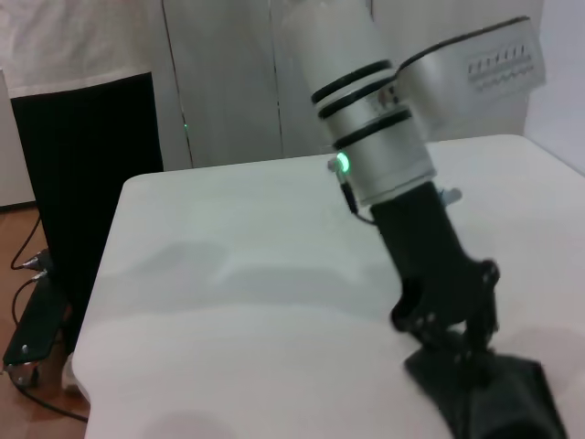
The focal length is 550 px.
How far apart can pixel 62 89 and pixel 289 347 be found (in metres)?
0.849

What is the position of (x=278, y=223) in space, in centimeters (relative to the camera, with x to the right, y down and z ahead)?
(-2.4, 0.3, 64.2)

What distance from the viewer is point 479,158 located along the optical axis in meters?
0.765

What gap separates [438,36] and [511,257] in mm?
1016

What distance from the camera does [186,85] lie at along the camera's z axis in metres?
1.933

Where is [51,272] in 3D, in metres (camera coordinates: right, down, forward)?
(-0.740, 0.152, 1.673)

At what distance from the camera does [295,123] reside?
2.019m

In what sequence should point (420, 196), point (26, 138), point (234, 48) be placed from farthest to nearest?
point (234, 48), point (26, 138), point (420, 196)

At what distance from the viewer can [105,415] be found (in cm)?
40.8

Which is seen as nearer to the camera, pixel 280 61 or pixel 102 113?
pixel 102 113

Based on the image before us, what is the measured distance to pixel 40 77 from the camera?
1.055m

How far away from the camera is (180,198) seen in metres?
0.709

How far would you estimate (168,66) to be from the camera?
6.230 ft

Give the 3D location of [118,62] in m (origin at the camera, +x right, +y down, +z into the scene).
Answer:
(-0.364, -0.320, 1.126)

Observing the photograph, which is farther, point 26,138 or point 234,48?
point 234,48

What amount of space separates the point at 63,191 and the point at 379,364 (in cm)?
97.5

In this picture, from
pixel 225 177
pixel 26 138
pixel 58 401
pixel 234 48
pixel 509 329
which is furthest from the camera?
pixel 234 48

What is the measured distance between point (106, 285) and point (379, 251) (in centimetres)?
27.9

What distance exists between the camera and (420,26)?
1511 mm

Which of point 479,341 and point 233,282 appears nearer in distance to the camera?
point 479,341

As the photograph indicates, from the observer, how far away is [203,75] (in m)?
1.914

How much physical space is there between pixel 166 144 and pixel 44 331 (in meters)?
0.855

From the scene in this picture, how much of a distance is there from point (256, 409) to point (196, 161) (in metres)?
1.758
